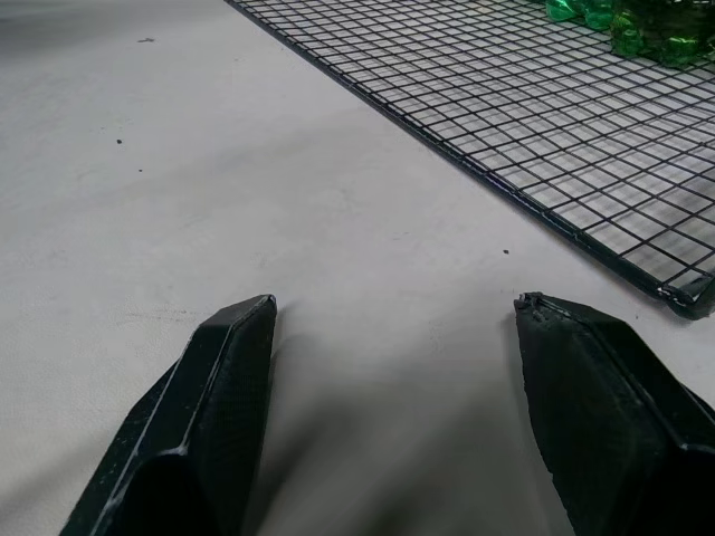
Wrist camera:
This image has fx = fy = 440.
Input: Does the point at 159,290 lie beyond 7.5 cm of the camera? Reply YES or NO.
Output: YES
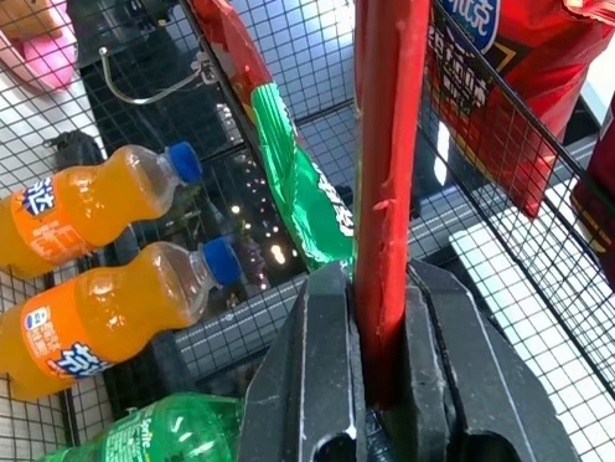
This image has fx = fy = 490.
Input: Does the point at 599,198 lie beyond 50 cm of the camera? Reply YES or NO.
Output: NO
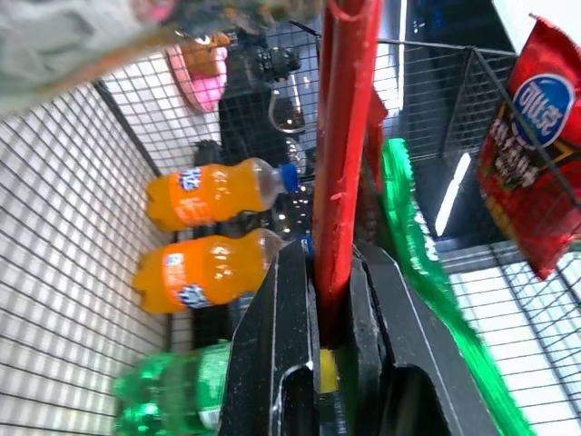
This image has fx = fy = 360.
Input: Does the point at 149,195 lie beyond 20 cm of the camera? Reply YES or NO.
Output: YES
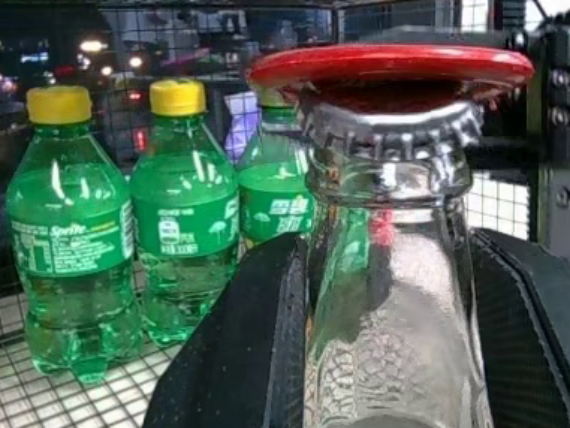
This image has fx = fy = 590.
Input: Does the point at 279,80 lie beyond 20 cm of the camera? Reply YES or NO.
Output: NO
